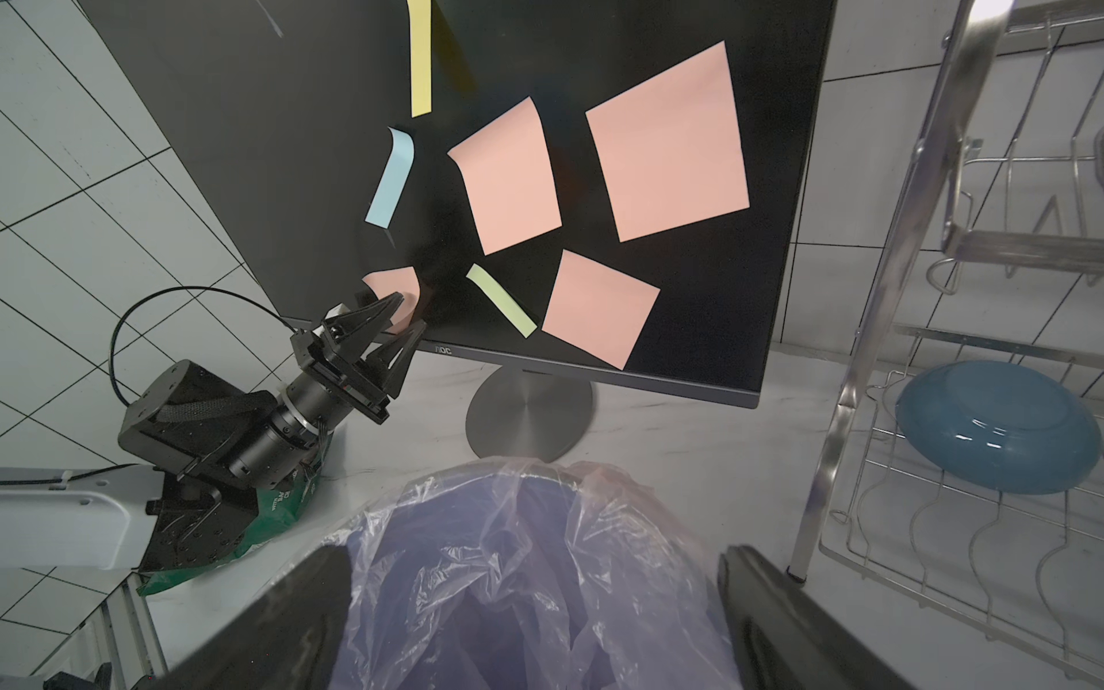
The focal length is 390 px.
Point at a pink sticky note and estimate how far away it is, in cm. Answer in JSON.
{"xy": [664, 130], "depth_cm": 22.4}
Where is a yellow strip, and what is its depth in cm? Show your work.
Location: (477, 274)
Opposite edges: (471, 268), (532, 332)
Size in the image = sqrt((532 - 471)^2 + (332 - 268)^2) = 88 px
Physical size: about 7.8 cm
Distance = focal length * physical size / size in the image = 390 * 7.8 / 88 = 34.6 cm
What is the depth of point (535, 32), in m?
0.22
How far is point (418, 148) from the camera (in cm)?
30.1
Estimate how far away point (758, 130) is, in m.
0.20
